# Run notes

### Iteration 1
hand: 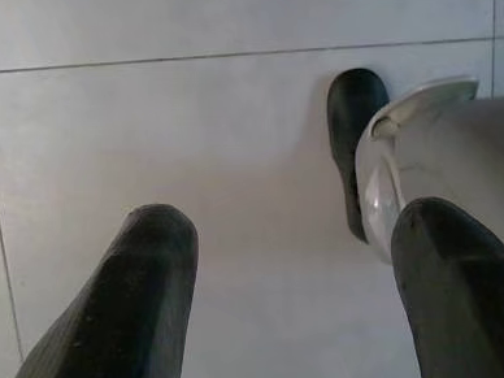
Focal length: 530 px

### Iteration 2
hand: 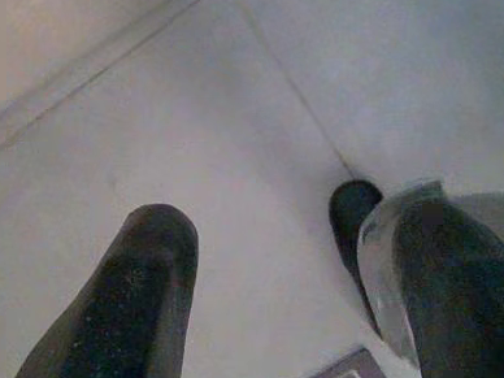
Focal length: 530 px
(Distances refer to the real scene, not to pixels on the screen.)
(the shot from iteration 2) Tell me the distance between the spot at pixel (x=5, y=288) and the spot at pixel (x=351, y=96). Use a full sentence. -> The estimated distance from the spot at pixel (x=351, y=96) to the spot at pixel (x=5, y=288) is 483 millimeters.

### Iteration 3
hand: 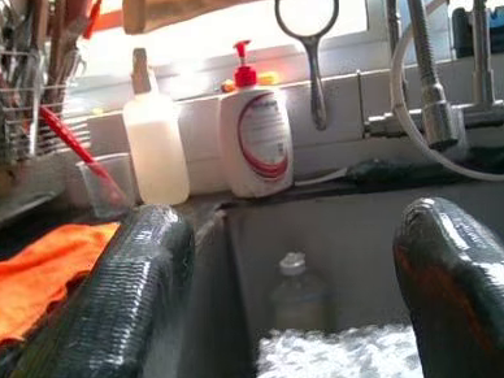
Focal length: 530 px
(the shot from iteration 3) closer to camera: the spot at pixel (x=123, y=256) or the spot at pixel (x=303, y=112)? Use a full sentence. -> Of the spot at pixel (x=123, y=256) and the spot at pixel (x=303, y=112), the lower depth value goes to the spot at pixel (x=123, y=256).
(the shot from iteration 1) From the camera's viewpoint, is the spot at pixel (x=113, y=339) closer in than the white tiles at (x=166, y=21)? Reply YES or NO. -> YES
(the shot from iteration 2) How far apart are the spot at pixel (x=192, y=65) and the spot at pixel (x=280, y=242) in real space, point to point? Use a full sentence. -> The distance of the spot at pixel (x=192, y=65) from the spot at pixel (x=280, y=242) is about 230 millimeters.
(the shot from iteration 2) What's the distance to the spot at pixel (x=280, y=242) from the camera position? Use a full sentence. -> The camera sees the spot at pixel (x=280, y=242) at a depth of 618 millimeters.
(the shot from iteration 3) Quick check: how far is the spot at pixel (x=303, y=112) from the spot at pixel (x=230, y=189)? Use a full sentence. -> The estimated distance from the spot at pixel (x=230, y=189) to the spot at pixel (x=303, y=112) is 142 millimeters.
